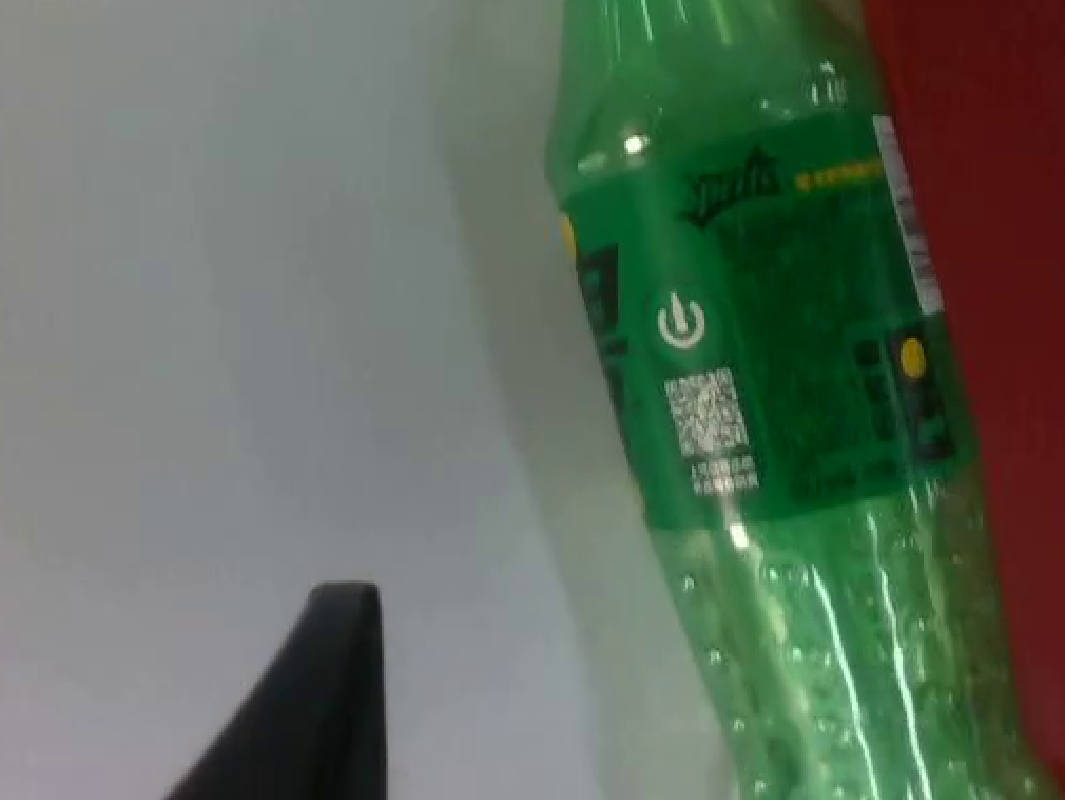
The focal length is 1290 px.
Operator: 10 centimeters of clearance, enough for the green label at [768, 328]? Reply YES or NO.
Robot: YES
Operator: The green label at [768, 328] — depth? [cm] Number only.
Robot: 20.5
